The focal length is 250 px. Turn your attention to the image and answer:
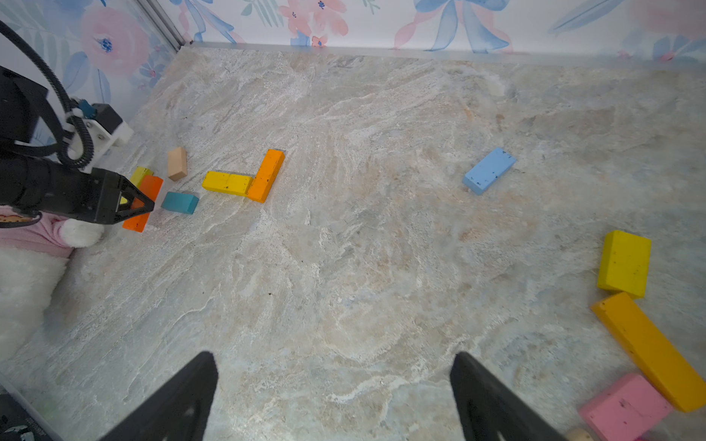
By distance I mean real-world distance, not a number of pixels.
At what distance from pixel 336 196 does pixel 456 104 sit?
236 millimetres

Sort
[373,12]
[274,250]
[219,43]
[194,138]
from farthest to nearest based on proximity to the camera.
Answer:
1. [219,43]
2. [194,138]
3. [373,12]
4. [274,250]

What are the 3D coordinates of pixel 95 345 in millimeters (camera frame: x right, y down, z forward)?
(-389, 176, 355)

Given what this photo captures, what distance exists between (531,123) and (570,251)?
0.177 meters

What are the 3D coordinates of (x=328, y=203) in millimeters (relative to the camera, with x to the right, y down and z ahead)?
(-40, -24, 384)

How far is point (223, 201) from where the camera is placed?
0.415 m

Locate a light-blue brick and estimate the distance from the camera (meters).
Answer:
(489, 170), 0.349 meters

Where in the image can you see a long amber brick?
(651, 349)

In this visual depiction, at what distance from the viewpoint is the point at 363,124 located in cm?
43.0

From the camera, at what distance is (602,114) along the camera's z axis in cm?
37.1

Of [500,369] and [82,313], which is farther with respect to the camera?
[82,313]

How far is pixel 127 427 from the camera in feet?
0.192

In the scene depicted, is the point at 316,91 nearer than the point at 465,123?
No

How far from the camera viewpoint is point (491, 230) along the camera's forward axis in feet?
1.094

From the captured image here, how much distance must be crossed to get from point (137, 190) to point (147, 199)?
2.3 cm

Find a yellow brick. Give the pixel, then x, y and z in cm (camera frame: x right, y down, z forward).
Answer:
[624, 264], at (28.3, 4.3, 28.6)

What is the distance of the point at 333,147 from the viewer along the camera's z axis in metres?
0.421

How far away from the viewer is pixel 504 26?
41.5 centimetres

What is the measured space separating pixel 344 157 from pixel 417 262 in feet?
0.632

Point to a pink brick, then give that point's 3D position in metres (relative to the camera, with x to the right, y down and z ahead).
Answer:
(624, 409), at (0.241, 0.157, 0.243)

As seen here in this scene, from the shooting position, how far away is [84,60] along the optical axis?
0.502 meters
